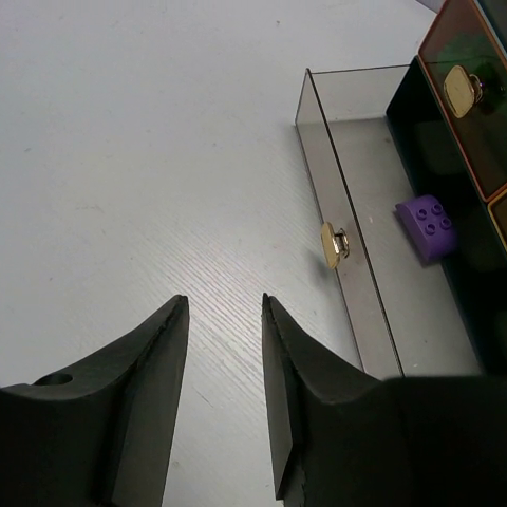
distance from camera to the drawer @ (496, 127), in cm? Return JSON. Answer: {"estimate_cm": 30.1}
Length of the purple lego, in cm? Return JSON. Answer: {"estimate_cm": 5.9}
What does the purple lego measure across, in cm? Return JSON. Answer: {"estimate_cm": 3.4}
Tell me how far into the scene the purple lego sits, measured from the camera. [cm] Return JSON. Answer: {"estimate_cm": 38.1}
